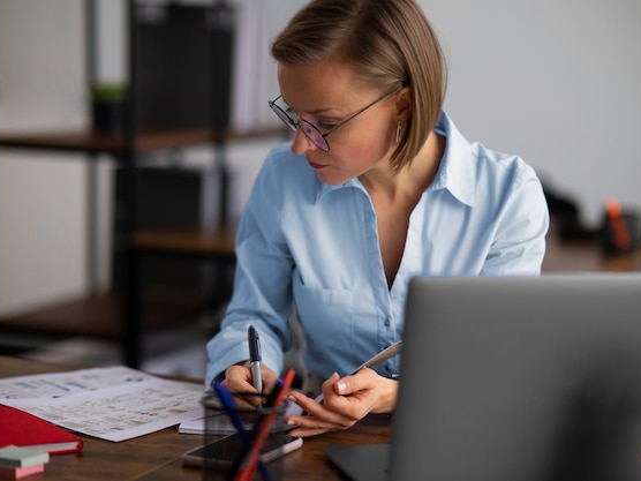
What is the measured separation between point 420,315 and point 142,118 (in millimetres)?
3238

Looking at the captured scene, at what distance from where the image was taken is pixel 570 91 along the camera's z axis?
4864mm

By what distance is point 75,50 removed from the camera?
185 inches

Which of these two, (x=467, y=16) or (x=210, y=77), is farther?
(x=467, y=16)

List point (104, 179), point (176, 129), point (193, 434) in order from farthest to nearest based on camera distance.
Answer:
point (104, 179)
point (176, 129)
point (193, 434)

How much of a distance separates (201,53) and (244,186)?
680mm

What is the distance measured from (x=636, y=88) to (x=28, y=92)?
2.84 metres

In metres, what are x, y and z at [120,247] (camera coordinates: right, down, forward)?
(-0.82, 0.03, 4.13)

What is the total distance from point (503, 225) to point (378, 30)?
0.40m

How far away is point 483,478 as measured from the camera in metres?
1.05

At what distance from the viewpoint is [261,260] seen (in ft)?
5.88

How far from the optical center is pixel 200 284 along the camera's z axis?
4.22 metres

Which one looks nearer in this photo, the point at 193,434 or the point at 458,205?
the point at 193,434

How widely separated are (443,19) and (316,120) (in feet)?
11.9

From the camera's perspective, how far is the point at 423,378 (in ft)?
3.33

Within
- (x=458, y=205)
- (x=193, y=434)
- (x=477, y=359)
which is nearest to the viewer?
(x=477, y=359)

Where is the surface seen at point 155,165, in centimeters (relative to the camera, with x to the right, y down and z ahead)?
(-70, -32, 424)

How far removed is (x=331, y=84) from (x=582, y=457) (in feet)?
2.39

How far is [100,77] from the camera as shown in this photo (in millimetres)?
4795

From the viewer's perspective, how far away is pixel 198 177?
13.0 feet

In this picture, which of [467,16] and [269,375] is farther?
[467,16]

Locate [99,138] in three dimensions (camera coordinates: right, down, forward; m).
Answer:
(-0.82, -0.38, 3.74)

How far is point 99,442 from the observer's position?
135cm
